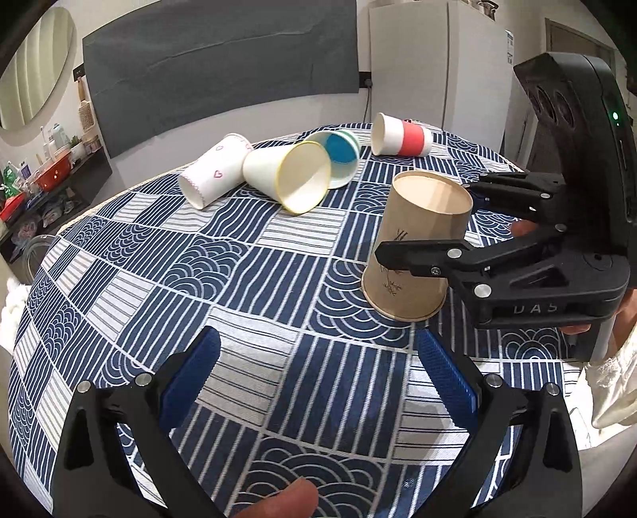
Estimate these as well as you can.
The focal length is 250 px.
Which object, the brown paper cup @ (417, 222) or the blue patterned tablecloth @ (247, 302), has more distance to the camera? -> the blue patterned tablecloth
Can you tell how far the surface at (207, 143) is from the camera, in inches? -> 34.1 inches
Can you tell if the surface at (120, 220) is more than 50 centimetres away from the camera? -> no
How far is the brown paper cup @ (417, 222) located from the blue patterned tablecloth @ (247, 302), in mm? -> 133 millimetres
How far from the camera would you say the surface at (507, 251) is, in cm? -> 8.4 centimetres
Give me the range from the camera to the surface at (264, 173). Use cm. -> 24.1 centimetres
